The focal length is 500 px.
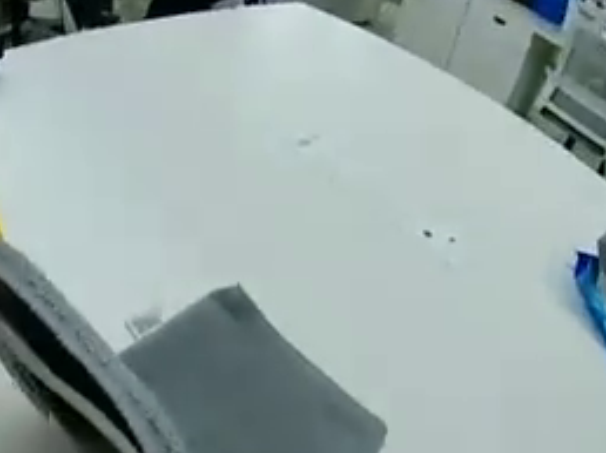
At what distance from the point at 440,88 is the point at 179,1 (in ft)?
6.117

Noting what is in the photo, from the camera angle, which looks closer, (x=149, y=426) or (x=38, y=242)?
(x=149, y=426)

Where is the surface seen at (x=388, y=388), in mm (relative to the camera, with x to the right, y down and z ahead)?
(76, 129, 391)

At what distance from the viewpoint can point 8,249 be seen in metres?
0.148

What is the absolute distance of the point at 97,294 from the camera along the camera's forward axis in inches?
14.90

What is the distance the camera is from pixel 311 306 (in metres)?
0.434

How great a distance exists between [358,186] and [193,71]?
13.18 inches

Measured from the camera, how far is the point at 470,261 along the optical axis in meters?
0.554

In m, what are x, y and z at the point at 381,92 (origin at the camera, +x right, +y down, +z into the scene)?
(0.149, -0.235, 0.863)

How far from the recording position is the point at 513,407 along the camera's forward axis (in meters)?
0.412

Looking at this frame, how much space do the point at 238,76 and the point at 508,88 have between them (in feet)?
7.133

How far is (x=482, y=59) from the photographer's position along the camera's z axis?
2.515 m

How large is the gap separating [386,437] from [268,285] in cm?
16.9

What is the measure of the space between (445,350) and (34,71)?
0.672 meters

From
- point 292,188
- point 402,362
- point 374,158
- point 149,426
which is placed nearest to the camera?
point 149,426

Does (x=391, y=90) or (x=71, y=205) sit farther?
(x=391, y=90)

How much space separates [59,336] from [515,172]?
79.2 centimetres

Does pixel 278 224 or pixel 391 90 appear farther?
pixel 391 90

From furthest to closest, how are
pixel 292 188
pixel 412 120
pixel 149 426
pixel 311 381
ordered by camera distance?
pixel 412 120 → pixel 292 188 → pixel 311 381 → pixel 149 426

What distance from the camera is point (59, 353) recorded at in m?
0.126

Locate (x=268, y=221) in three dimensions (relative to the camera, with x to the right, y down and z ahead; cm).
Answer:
(-3.5, -0.5, 50.8)

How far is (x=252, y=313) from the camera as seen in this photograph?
0.404 meters

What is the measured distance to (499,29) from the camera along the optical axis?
94.54 inches
